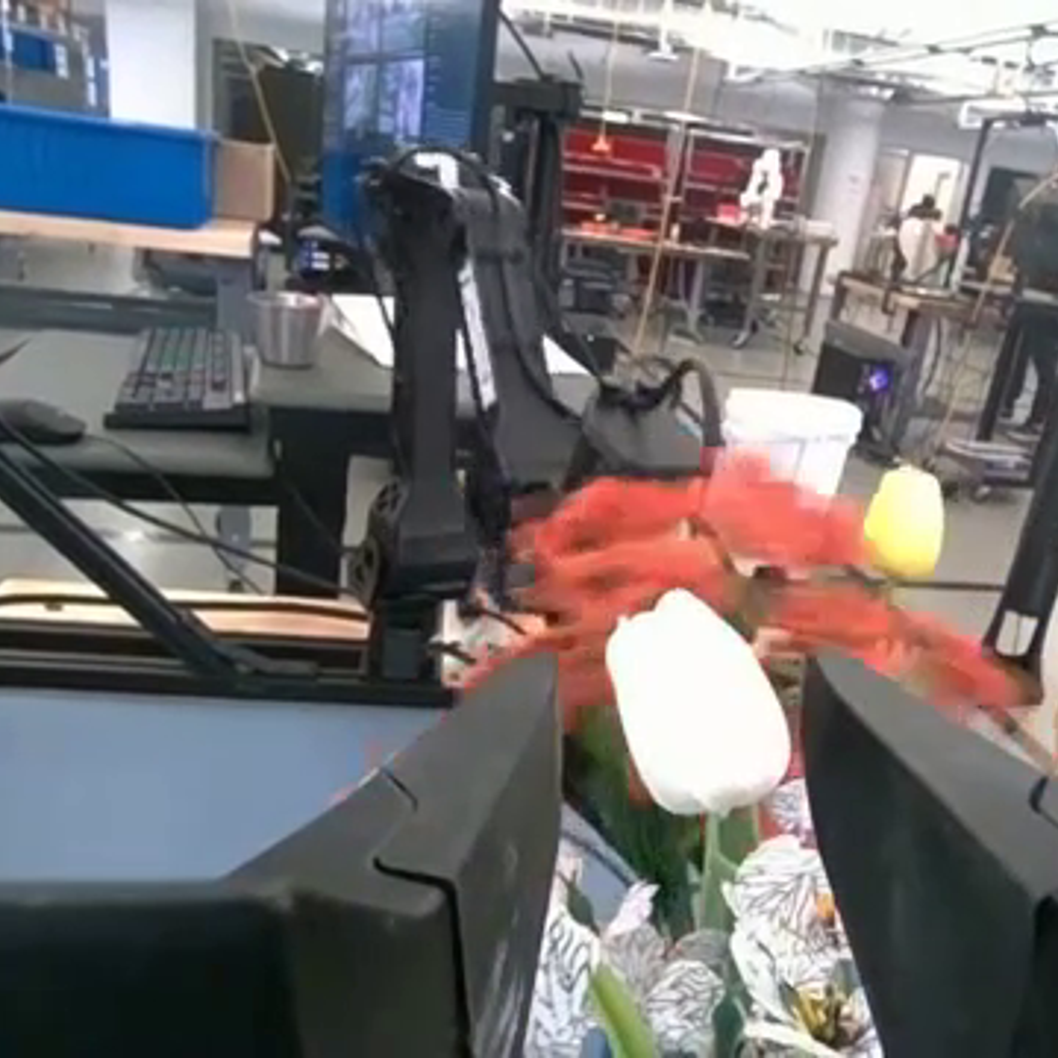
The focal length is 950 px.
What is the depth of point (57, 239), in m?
2.058
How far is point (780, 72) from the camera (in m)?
4.878
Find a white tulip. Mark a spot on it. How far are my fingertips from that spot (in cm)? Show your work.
Where the fingertips would meet: pixel (686, 695), depth ≈ 10.9 cm
White tulip: pixel (695, 703), depth ≈ 19.7 cm
Ahead = object depth − fingertip depth = 19.7 − 10.9 = 8.8 cm
Right of the fingertips ≈ 1.0 cm
Down from the fingertips ≈ 1.7 cm
Total distance = √(ahead² + right² + down²) = √(8.8² + 1.0² + 1.7²) = 9.0 cm
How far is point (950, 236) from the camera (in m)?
4.816
